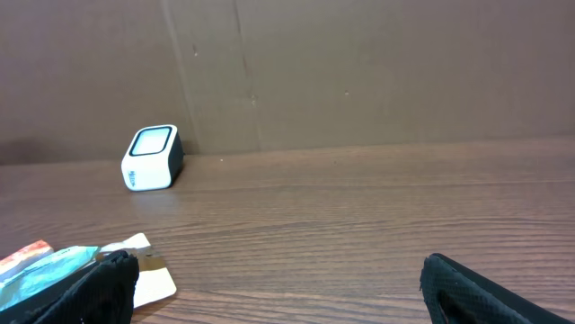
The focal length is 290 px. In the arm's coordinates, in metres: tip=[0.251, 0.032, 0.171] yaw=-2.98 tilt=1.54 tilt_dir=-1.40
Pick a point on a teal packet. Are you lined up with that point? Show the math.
Teal packet: at (55, 266)
Going straight down, the gripper lands: below the image
Offset right in the image ≈ -0.267 m
Offset up in the image ≈ 0.156 m
Image right, in the arm's axes = (cos(yaw), sin(yaw)) = (cos(-2.98), sin(-2.98)) = (-0.987, -0.161)
Image up, in the arm's axes = (-sin(yaw), cos(yaw)) = (0.161, -0.987)
Move = offset right × image right + offset up × image up = -0.267 × (-0.987, -0.161) + 0.156 × (0.161, -0.987) = (0.289, -0.111) m
Target = tip + move = (0.251, 0.032) + (0.289, -0.111) = (0.540, -0.079) m
Length of the move = √(0.289² + (-0.111)²) = 0.310 m
Lined up (within 0.02 m)? 0.310 ≥ 0.02, so no
